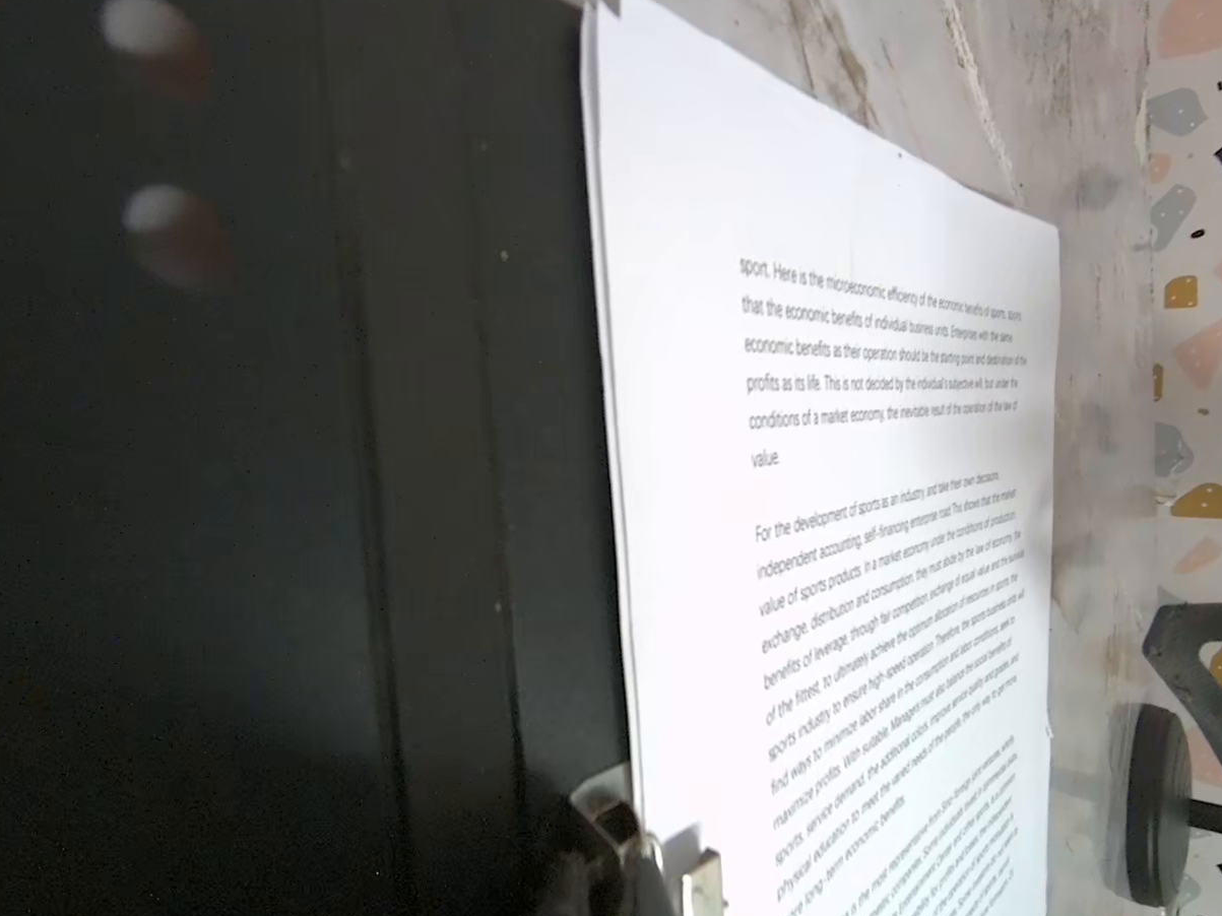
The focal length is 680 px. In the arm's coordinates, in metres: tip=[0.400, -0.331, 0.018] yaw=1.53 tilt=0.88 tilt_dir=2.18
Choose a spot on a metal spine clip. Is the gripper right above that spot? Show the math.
Metal spine clip: pixel (702, 896)
Spot straight below the gripper: (582, 892)
Offset right in the picture ≈ 0.027 m
Offset up in the picture ≈ -0.010 m
Picture right, in the arm's axes = (cos(yaw), sin(yaw)) = (cos(1.53), sin(1.53)) = (0.041, 0.999)
Picture up, in the arm's axes = (-sin(yaw), cos(yaw)) = (-0.999, 0.041)
Move = offset right × picture right + offset up × picture up = 0.027 × (0.041, 0.999) + (-0.010) × (-0.999, 0.041) = (0.011, 0.027) m
Target = tip + move = (0.400, -0.331) + (0.011, 0.027) = (0.411, -0.304) m
Distance to move = √(0.011² + 0.027²) = 0.029 m
Lined up (within 0.02 m)? 0.029 ≥ 0.02, so no
